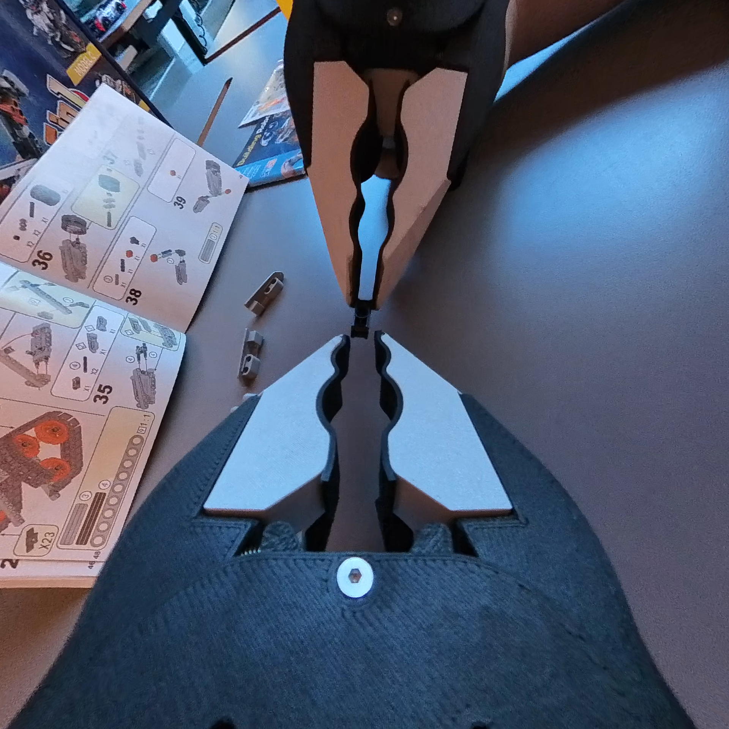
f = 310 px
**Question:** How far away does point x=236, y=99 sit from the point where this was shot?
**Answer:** Point x=236, y=99 sits about 46.1 cm away.

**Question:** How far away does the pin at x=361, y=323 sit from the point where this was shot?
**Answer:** The pin at x=361, y=323 sits about 15.0 cm away.

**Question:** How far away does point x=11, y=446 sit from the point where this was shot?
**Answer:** Point x=11, y=446 sits about 18.0 cm away.

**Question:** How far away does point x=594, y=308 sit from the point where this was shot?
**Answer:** Point x=594, y=308 sits about 13.7 cm away.

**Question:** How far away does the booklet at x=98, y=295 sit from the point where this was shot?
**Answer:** The booklet at x=98, y=295 sits about 22.9 cm away.

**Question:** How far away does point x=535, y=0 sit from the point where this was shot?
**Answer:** Point x=535, y=0 sits about 17.7 cm away.

